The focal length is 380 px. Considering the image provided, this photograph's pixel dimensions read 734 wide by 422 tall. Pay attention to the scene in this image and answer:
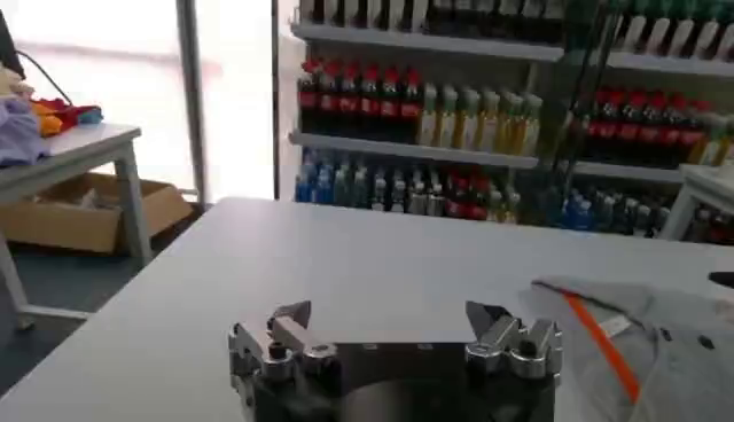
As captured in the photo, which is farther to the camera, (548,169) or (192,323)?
(548,169)

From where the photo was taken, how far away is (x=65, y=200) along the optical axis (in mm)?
1996

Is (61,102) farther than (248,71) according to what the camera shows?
No

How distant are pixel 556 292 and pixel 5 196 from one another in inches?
36.76

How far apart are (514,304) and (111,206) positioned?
221.2cm

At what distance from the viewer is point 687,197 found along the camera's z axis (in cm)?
116.9

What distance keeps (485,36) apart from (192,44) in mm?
1396

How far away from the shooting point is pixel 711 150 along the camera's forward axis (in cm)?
130.4

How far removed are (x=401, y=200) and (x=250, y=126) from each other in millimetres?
1022

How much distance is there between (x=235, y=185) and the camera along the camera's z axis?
2143 millimetres

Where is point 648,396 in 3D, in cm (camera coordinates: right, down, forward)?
(24.1, 15.5, 32.4)

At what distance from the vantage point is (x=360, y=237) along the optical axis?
1.822 feet

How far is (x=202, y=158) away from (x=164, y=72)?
1.530 ft

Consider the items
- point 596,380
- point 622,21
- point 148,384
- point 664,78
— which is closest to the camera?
point 148,384

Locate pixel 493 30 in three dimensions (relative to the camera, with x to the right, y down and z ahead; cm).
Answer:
(41.8, -61.7, 125.3)

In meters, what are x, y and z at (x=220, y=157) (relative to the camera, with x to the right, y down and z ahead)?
(-0.814, -0.320, 2.084)

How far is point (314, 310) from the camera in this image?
15.79 inches

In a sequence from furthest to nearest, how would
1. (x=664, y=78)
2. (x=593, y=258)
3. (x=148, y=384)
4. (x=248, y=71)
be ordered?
(x=248, y=71)
(x=664, y=78)
(x=593, y=258)
(x=148, y=384)

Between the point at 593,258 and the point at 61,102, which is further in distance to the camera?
the point at 61,102

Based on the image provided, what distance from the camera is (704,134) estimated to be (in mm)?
1290

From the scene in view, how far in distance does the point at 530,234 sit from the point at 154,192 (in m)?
2.06

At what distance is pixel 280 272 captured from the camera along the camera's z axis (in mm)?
460

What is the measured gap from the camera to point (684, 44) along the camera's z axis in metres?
1.22
